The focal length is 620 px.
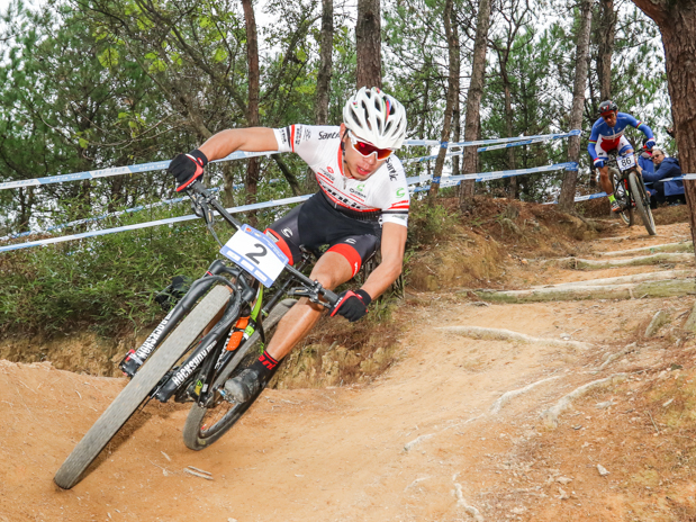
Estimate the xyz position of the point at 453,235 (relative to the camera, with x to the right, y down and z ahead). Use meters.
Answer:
(1.50, -0.36, 8.59)

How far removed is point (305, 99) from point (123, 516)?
491 inches

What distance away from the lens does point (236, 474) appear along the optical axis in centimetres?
372

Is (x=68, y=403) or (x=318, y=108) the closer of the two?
(x=68, y=403)

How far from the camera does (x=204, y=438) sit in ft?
13.1

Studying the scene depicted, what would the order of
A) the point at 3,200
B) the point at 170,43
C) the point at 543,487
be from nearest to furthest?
1. the point at 543,487
2. the point at 170,43
3. the point at 3,200

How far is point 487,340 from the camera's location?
5.87 meters

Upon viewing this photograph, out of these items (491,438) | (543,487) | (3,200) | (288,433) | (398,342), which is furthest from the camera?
(3,200)

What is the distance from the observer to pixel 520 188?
706 inches

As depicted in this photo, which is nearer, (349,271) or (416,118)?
(349,271)

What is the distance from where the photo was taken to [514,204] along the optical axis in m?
11.2

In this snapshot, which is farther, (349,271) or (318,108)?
(318,108)

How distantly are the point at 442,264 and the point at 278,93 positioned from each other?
21.7ft

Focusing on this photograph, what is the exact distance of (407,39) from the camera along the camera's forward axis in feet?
57.4

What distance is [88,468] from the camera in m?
3.01

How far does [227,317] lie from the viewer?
338 cm

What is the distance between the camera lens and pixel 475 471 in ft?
10.9

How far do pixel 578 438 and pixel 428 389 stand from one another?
5.66 feet

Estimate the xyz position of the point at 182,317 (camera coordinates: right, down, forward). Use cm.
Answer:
(-96, 33, 368)

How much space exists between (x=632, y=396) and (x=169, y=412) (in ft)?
10.2

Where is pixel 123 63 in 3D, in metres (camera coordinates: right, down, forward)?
(-5.46, -4.82, 15.50)

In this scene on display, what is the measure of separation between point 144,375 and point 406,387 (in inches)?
107

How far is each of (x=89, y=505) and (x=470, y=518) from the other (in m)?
1.79
